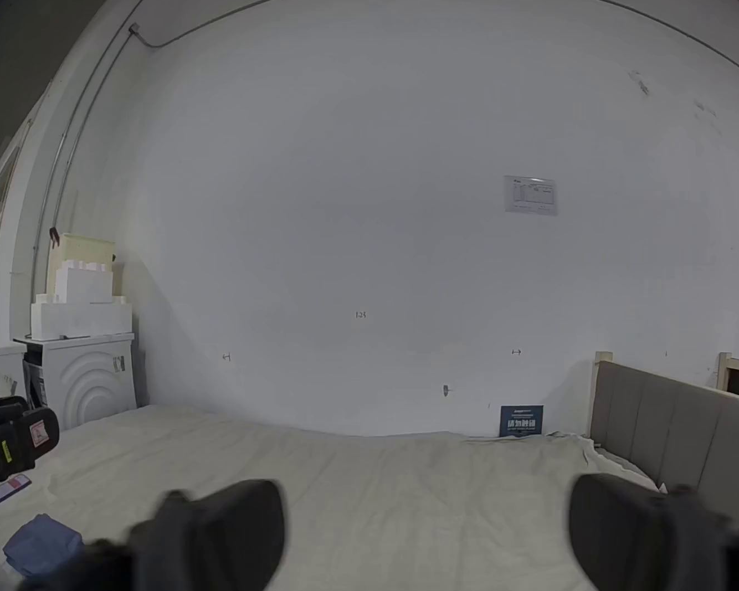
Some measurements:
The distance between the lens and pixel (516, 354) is 42.6 inches.
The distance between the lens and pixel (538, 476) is 26.2 inches.
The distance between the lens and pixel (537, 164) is 44.0 inches.
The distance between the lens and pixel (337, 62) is 52.8 inches.
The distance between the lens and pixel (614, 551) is 1.7 inches.
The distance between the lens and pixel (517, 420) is 41.5 inches.
